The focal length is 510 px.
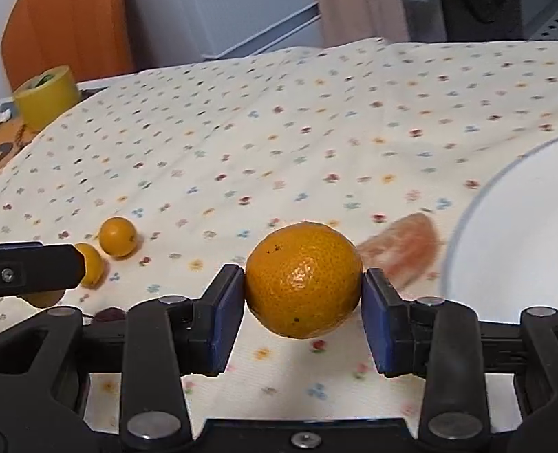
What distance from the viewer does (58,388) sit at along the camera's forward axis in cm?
7.2

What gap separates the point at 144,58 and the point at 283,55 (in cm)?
81.4

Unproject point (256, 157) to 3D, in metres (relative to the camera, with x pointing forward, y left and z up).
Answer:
(0.370, 0.016, 0.050)

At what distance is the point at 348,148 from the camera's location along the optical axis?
1.095ft

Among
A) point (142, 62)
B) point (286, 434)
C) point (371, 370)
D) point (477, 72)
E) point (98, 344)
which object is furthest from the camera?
point (142, 62)

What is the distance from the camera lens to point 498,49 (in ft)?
1.320

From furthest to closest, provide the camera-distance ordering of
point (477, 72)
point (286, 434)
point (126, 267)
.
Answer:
point (477, 72) → point (126, 267) → point (286, 434)

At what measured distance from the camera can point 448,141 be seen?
1.046 ft

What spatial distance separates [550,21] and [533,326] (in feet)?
8.236

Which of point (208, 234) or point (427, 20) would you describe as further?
point (427, 20)

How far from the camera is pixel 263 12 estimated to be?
108.3cm

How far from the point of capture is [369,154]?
1.083 ft

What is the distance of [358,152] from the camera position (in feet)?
1.089

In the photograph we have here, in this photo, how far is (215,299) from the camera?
0.377 feet

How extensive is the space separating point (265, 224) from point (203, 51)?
0.838 m

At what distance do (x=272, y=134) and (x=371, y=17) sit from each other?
38.55 inches

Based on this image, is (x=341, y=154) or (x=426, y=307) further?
(x=341, y=154)

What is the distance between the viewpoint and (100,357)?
95mm

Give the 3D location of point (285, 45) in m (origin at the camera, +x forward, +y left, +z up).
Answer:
(1.149, -0.012, 0.420)

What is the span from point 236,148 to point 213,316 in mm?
290

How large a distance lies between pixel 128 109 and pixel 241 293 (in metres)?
0.431

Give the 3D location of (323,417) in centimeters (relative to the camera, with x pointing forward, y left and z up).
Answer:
(19.7, -1.7, -7.8)
